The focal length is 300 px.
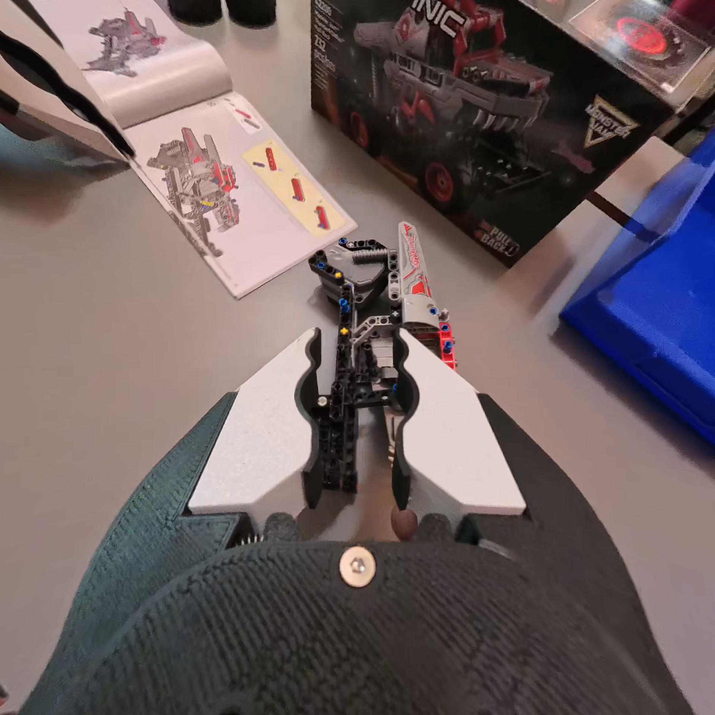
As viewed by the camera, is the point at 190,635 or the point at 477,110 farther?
the point at 477,110

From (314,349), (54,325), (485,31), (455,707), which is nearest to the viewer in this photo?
(455,707)

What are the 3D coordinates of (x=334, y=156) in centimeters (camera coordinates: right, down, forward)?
(-2.3, -19.8, 29.6)

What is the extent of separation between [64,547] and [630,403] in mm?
423

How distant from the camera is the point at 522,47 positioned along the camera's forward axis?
175mm

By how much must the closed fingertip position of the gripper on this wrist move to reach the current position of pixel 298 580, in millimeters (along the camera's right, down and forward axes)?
(-9, 50, -105)

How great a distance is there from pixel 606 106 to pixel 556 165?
3.6 centimetres

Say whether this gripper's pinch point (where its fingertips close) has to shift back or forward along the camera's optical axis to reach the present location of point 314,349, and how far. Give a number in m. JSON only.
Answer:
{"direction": "back", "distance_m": 0.029}

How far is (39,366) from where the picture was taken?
202mm

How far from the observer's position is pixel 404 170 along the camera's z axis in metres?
0.286

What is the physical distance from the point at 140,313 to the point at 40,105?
0.496 ft

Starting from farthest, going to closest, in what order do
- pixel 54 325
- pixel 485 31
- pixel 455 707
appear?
pixel 54 325 > pixel 485 31 > pixel 455 707

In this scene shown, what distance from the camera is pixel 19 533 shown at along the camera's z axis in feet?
0.572

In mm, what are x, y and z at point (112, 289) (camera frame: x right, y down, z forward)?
(-184, -51, 225)

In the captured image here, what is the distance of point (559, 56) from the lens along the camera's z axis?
0.551ft

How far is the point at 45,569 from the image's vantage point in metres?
0.171

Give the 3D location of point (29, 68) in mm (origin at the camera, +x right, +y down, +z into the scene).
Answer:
(-235, -207, 214)

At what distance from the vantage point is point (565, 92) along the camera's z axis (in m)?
0.176

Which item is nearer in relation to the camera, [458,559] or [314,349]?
[458,559]

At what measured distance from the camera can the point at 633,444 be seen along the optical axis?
24.9cm

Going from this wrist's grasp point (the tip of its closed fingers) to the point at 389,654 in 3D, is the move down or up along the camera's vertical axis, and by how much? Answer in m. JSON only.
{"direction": "down", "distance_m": 0.055}

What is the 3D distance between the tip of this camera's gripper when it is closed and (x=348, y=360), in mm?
43

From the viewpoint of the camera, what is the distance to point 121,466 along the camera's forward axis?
192mm

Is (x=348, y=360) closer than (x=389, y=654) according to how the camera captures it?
No

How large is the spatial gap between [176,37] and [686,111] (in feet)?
8.588

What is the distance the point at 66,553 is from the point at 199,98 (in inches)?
14.53

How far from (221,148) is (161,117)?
5.6cm
